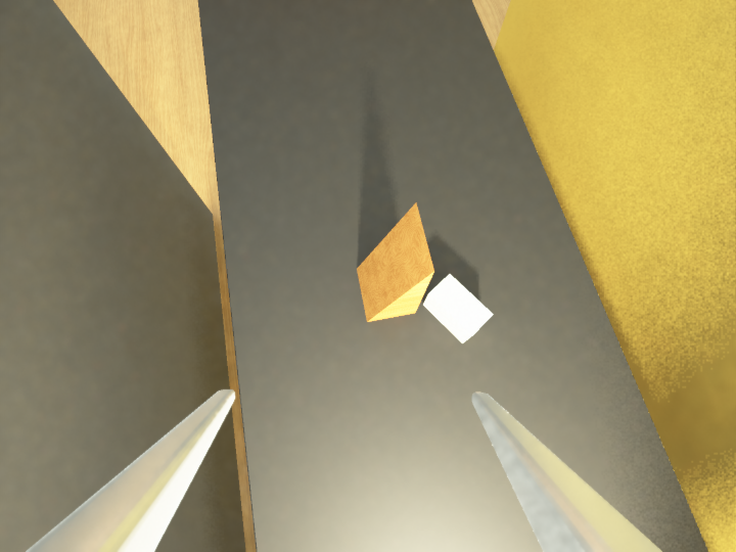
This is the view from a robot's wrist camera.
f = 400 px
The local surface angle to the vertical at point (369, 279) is 22 deg.
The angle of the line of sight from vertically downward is 20 deg.
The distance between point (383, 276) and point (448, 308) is 9 centimetres.
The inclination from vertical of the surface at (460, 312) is 90 deg.
